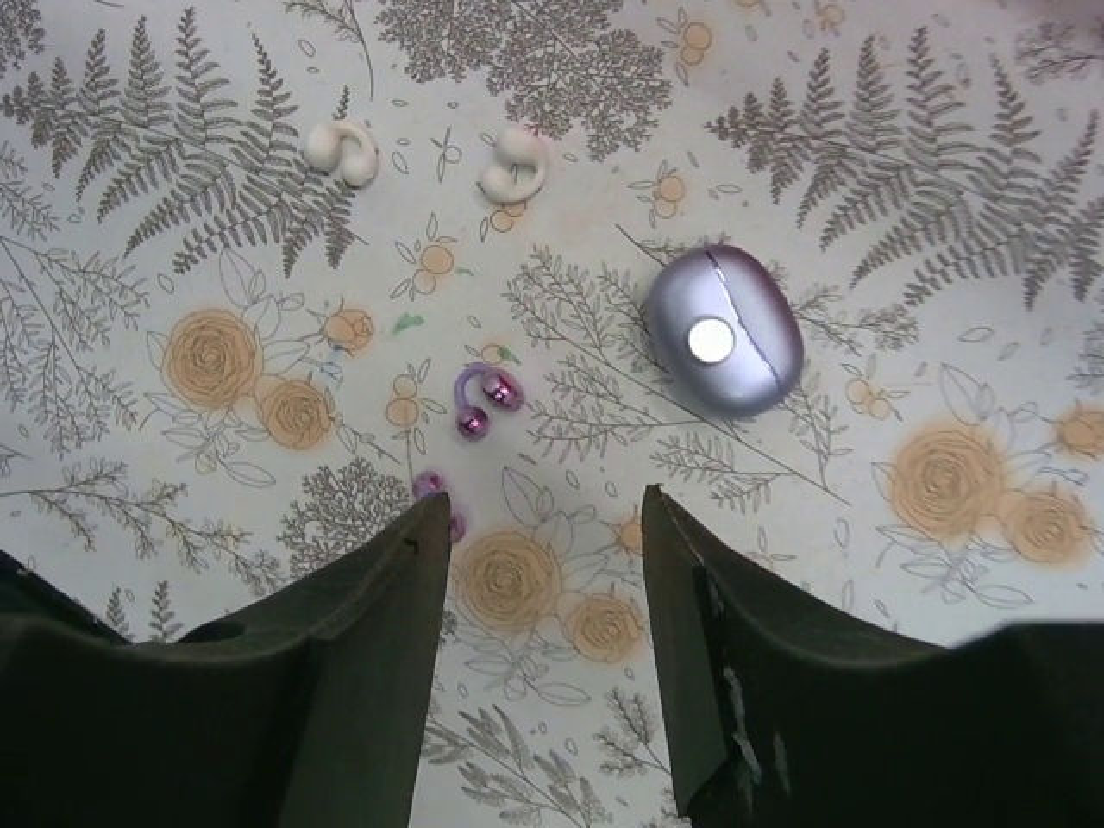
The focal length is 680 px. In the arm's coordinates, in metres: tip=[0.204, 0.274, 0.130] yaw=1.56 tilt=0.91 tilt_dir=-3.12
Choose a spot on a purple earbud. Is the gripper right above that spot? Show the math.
Purple earbud: at (501, 387)
Going straight down, the gripper lands at: (565, 480)
Offset right in the image ≈ -0.023 m
Offset up in the image ≈ 0.035 m
Image right, in the arm's axes = (cos(yaw), sin(yaw)) = (cos(1.56), sin(1.56)) = (0.011, 1.000)
Image up, in the arm's axes = (-sin(yaw), cos(yaw)) = (-1.000, 0.011)
Move = offset right × image right + offset up × image up = -0.023 × (0.011, 1.000) + 0.035 × (-1.000, 0.011) = (-0.035, -0.023) m
Goal = tip + move = (0.204, 0.274) + (-0.035, -0.023) = (0.169, 0.251) m
Length of the move = √((-0.035)² + (-0.023)²) = 0.042 m
Lined up (within 0.02 m)? 0.042 ≥ 0.02, so no
